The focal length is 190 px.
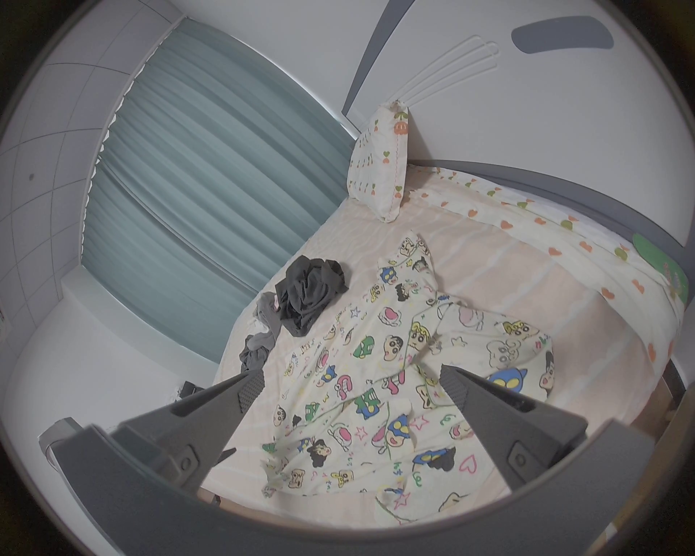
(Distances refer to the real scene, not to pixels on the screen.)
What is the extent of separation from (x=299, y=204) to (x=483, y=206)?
143.5cm

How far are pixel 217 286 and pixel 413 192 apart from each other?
6.535 ft

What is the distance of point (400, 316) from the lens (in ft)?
1.114

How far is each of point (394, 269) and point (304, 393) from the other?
37.6 cm

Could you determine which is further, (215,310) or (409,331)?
(215,310)

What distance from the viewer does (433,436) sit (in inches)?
6.96

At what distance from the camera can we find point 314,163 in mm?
1367

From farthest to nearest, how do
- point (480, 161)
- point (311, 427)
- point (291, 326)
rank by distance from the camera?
point (291, 326) > point (480, 161) > point (311, 427)

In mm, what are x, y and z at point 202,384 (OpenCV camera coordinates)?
(-2014, 1489, 1992)

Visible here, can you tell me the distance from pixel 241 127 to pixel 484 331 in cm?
183.7

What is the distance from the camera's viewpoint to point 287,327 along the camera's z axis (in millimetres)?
592

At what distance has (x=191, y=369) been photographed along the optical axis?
2.007 meters

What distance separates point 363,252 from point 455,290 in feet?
1.168

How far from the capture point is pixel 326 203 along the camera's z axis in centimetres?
154.1

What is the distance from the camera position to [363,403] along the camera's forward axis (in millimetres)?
278

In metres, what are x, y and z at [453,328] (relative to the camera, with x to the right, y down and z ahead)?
(0.152, 0.072, 0.240)

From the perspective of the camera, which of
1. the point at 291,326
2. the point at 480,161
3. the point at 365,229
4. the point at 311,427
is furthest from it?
the point at 365,229

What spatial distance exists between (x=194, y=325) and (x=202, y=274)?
0.810 meters

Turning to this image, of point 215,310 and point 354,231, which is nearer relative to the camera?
point 354,231

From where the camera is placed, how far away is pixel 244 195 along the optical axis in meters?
1.367

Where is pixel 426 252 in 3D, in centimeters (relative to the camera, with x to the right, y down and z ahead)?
(17.8, -5.7, 39.8)

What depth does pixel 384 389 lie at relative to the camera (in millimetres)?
265
